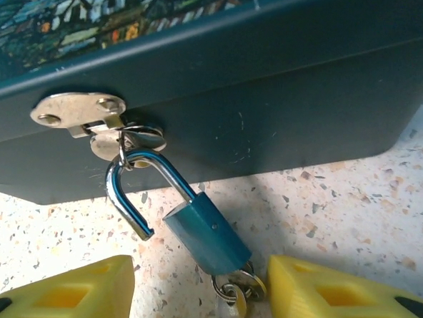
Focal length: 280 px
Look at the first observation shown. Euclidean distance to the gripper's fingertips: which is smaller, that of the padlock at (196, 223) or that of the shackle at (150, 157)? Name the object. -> padlock
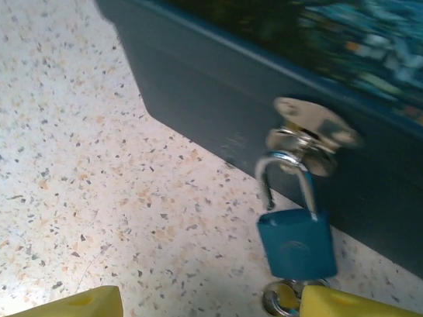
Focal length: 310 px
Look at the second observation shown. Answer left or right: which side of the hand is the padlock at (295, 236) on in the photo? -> right
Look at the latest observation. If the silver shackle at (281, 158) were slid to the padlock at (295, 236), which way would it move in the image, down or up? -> down
